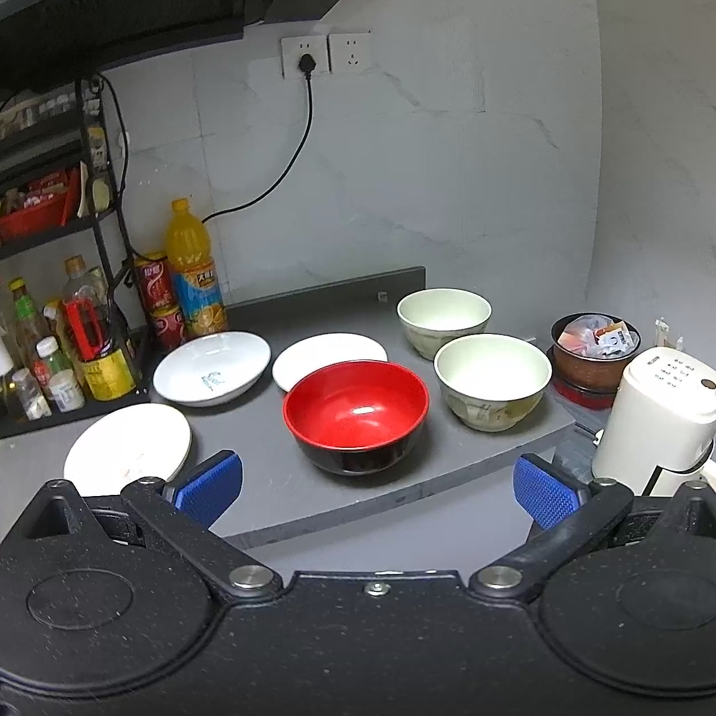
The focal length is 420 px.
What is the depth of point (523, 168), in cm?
84.4
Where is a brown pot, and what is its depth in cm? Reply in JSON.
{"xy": [596, 374], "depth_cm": 83.0}
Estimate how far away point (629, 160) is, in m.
0.82
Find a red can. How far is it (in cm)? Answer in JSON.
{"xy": [155, 287], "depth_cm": 64.8}
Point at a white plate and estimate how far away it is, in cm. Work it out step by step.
Pixel: (319, 351)
Edge pixels: (273, 372), (374, 341)
Size in the image = sqrt((374 - 273)^2 + (372 - 341)^2) = 106 px
Actual size: about 16.9 cm
Distance from the camera = focal length * actual size / size in the image = 420 * 16.9 / 106 = 67.0 cm
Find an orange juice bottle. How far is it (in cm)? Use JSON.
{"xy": [196, 287], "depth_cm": 65.2}
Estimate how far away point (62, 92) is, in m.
0.40
